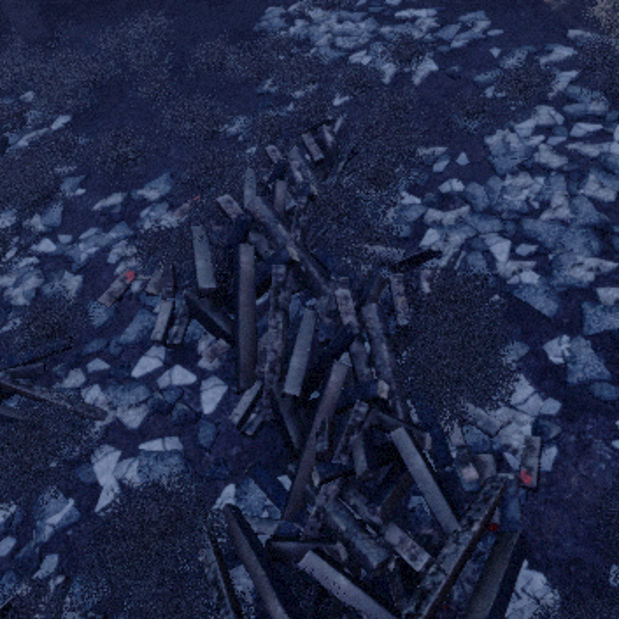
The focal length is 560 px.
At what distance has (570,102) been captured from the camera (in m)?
8.59

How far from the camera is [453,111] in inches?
337

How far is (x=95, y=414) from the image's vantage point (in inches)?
274

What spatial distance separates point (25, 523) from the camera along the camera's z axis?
256 inches

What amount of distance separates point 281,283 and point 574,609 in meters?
4.47

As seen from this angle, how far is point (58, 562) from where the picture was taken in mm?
6081

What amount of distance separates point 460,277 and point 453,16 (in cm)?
735

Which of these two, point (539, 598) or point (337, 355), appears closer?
point (539, 598)

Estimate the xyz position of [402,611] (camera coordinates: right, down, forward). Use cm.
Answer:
(82, 255, 476)

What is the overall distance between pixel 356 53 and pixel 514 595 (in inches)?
385

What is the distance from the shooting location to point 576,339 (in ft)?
19.6

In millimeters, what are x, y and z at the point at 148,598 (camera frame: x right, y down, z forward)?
(-1393, 2584, 5342)

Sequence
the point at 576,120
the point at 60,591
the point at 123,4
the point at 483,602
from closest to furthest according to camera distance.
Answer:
the point at 483,602 → the point at 60,591 → the point at 576,120 → the point at 123,4

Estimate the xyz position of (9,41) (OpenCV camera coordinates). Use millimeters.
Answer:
(-6872, -6313, 13997)

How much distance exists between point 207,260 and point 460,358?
360cm

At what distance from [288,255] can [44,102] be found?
7595 millimetres

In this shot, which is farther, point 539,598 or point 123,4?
point 123,4

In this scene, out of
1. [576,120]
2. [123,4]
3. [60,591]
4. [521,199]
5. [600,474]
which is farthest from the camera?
[123,4]

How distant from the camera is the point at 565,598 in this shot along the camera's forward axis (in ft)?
14.8

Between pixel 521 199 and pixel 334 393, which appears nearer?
pixel 334 393

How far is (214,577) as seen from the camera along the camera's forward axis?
17.0ft

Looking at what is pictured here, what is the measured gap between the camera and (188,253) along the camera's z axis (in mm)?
7800

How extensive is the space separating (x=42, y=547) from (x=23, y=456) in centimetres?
104
